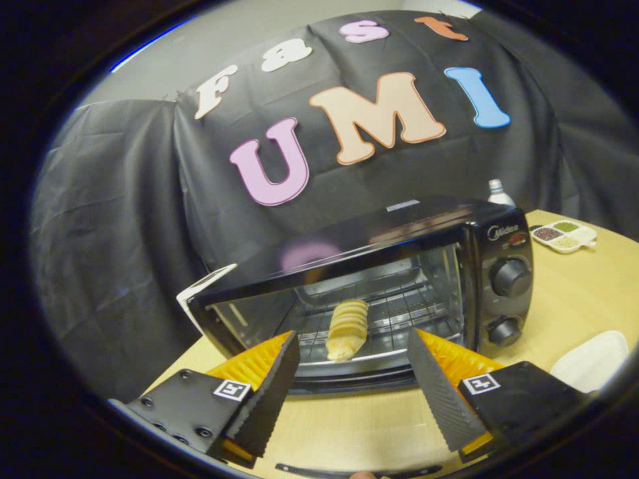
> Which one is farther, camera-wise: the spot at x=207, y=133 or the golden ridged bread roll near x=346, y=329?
the spot at x=207, y=133
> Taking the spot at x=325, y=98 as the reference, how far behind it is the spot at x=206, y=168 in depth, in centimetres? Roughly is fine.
24 cm
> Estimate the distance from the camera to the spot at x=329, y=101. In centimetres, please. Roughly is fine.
55 cm
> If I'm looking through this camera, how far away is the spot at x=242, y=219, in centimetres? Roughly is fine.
78 cm
